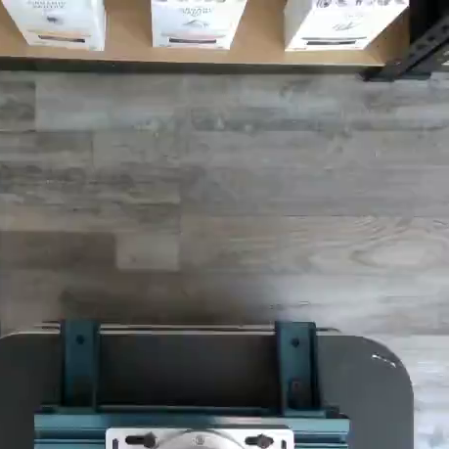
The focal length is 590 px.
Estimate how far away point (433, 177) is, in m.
0.99
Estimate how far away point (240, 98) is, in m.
0.99
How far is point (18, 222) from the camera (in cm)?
99.8
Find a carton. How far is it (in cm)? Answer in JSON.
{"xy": [317, 24], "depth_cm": 80.6}
